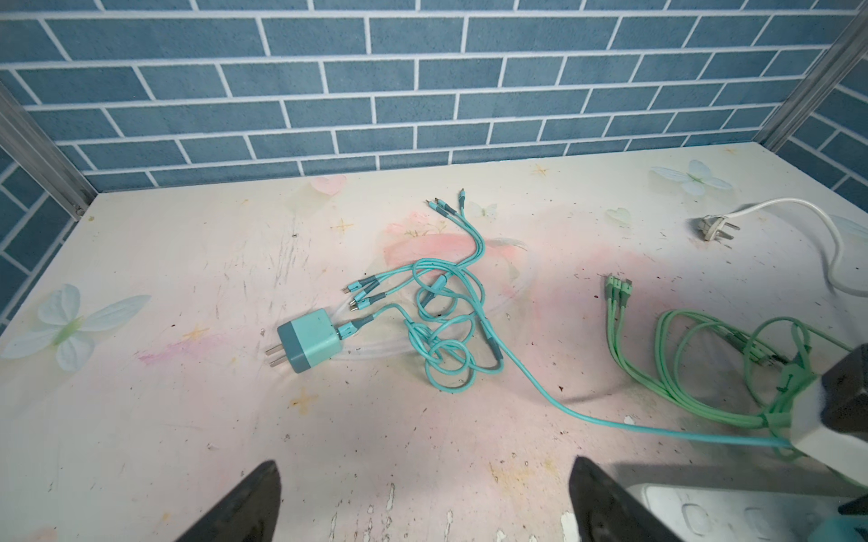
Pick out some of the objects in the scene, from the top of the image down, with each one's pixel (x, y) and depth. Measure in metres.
white power plug: [711, 226], 0.398 m
teal charging cable: [434, 277], 0.356 m
teal charger adapter: [308, 340], 0.272 m

